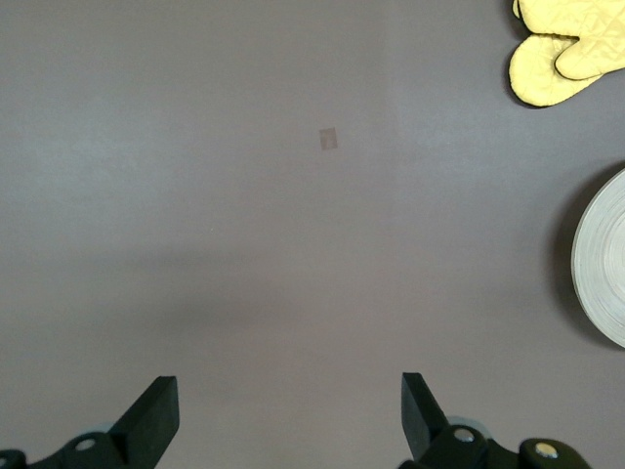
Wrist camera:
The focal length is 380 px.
what is distance between the surface at (122, 50) and the surface at (187, 222)
Use meters. Round it.
0.26 metres.
What's the camera's distance to the surface at (187, 222) (meters)? Round it.
0.57 metres.
The surface at (122, 50) is how far from the camera (meters)? Round it.
0.55 metres.
distance camera the surface at (62, 101)
Use meters. Round it.
0.56 metres.
Say how far the surface at (575, 182) is from the surface at (461, 417). Use meters. Round it.
0.40 metres.
depth of the surface at (603, 429)
Use meters. Round it.
0.59 metres.
Is the camera more than 1 metre away from the surface at (43, 190)? Reply YES or NO.
NO.
